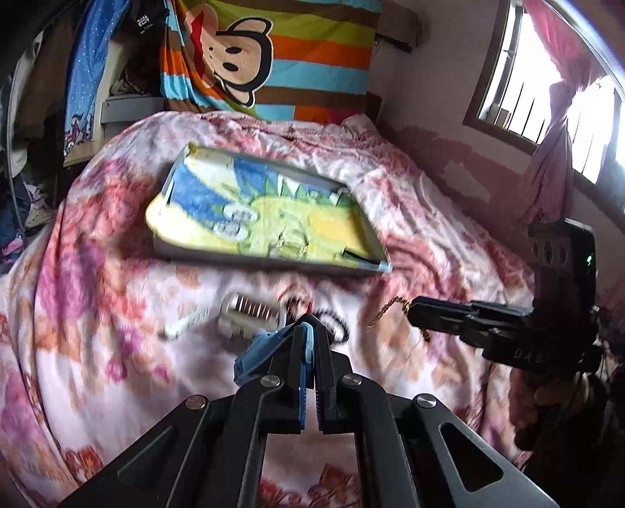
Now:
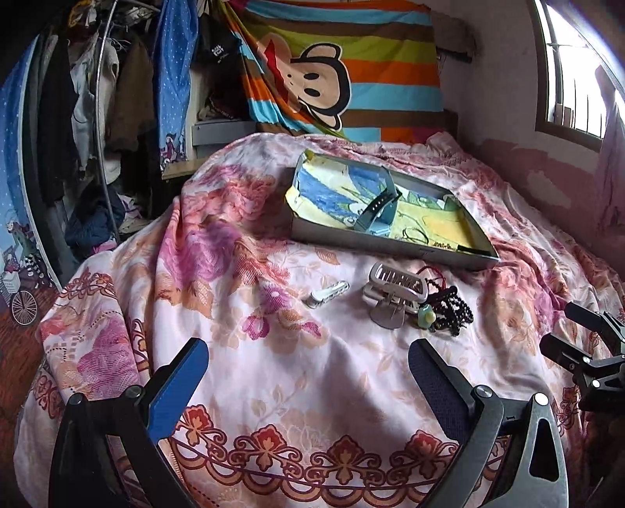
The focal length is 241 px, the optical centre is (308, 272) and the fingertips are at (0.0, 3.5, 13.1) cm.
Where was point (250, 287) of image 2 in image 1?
[107, 328]
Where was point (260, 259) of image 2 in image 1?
[120, 288]
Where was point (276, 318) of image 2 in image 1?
[130, 363]
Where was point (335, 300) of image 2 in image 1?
[191, 331]
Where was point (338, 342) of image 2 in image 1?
[185, 385]
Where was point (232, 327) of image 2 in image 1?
[96, 374]
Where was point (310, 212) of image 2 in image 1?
[175, 224]
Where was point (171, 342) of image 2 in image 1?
[54, 394]
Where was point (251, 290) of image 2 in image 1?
[108, 332]
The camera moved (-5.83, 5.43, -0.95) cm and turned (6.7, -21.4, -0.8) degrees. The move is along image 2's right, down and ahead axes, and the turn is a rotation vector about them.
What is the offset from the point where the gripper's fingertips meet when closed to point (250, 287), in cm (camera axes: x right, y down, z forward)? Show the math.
In image 1: (107, 328)
Lens distortion: too large to triangulate
Depth ~ 20.8 cm
Right of the camera = (x - centre x) * depth / focal length = (250 - 308) * 20.8 / 241 = -5.0 cm
Down from the camera = (y - centre y) * depth / focal length = (287 - 272) * 20.8 / 241 = 1.3 cm
From the fingertips = (right, down, depth) - fingertips = (-5.0, 1.3, 20.8) - (0.0, 3.5, 13.1) = (-5.0, -2.2, 7.7) cm
Between the fingers? no
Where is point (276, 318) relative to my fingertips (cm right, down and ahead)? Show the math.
In image 1: (130, 363)
Lens distortion: too large to triangulate
Depth ~ 18.8 cm
Right of the camera = (x - centre x) * depth / focal length = (276 - 308) * 18.8 / 241 = -2.5 cm
Down from the camera = (y - centre y) * depth / focal length = (318 - 272) * 18.8 / 241 = 3.6 cm
From the fingertips = (right, down, depth) - fingertips = (-2.5, 3.6, 18.8) - (0.0, 3.5, 13.1) = (-2.5, 0.1, 5.7) cm
Between the fingers? no
